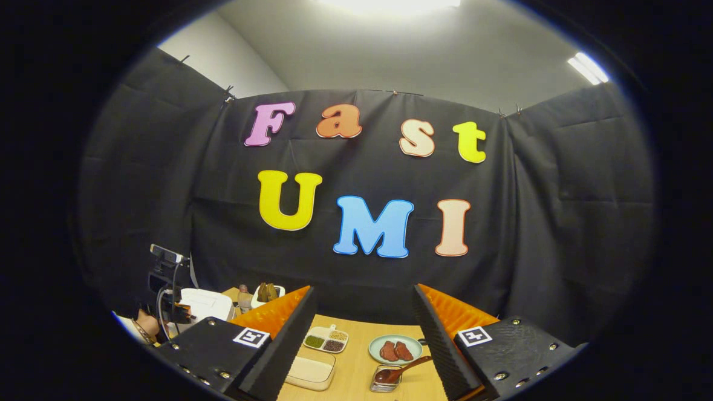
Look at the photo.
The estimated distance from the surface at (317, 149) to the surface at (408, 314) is 990 millimeters.
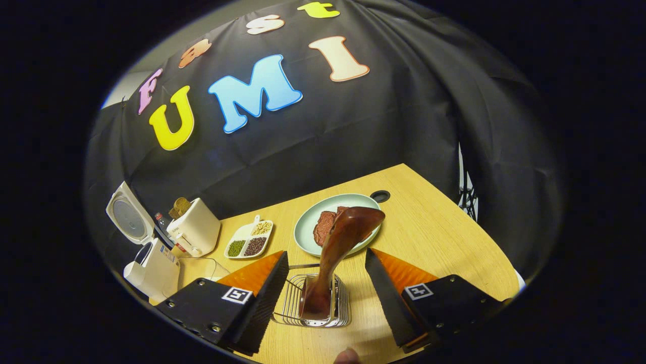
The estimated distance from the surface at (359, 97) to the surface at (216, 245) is 771 millimeters.
